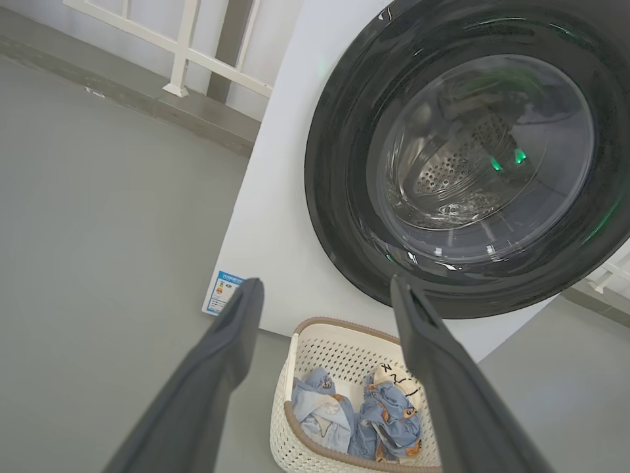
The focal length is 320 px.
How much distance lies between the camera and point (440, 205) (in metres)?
0.489

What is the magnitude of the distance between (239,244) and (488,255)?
1.282 feet

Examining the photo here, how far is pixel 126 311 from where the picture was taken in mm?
557

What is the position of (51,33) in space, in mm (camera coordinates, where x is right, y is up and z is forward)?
(-928, 714, 1131)

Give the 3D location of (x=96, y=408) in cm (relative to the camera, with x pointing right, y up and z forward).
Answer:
(-28.6, -22.7, 43.7)

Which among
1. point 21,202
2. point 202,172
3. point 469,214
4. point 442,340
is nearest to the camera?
point 442,340

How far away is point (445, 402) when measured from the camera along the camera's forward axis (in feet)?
0.229

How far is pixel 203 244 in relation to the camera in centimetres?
75.0

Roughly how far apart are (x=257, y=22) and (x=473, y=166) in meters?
0.935

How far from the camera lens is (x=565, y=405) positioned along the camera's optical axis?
2.728ft

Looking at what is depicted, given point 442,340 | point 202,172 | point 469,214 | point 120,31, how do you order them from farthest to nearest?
1. point 120,31
2. point 202,172
3. point 469,214
4. point 442,340

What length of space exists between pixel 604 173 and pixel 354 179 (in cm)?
33.1

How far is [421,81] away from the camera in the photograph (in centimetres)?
36.4

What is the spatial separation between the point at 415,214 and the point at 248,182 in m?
0.253

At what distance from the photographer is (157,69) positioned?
1.207 m

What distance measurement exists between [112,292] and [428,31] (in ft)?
2.003

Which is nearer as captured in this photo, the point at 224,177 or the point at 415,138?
the point at 415,138

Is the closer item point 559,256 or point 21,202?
point 559,256

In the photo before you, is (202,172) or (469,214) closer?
(469,214)

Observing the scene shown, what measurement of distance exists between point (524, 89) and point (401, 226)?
243 millimetres

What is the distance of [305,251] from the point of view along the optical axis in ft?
1.641

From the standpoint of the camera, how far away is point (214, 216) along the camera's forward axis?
0.845 metres

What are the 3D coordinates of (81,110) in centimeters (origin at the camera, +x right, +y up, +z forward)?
(-69.7, 37.5, 98.1)
